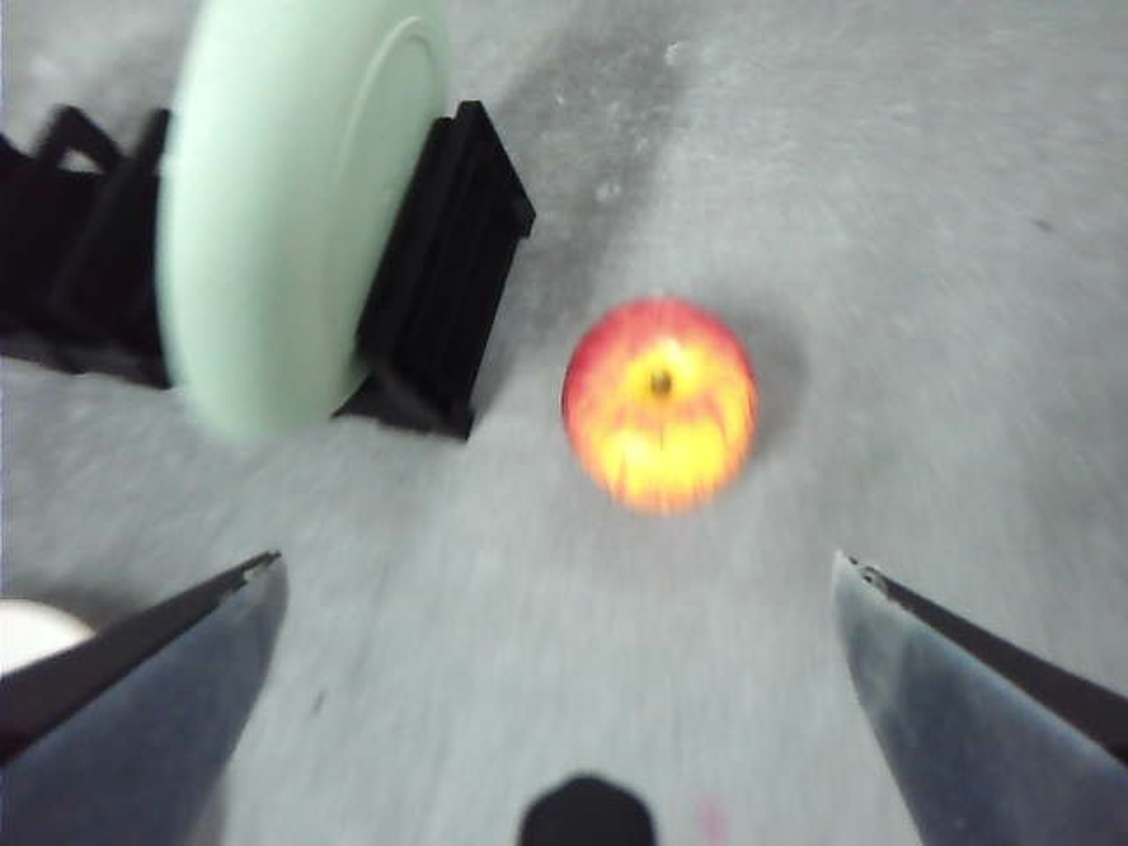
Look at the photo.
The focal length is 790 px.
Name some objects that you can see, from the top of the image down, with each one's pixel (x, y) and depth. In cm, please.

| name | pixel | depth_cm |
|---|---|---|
| white round object | [298, 131] | 20.5 |
| red and yellow apple | [660, 400] | 27.0 |
| white round object | [30, 631] | 34.2 |

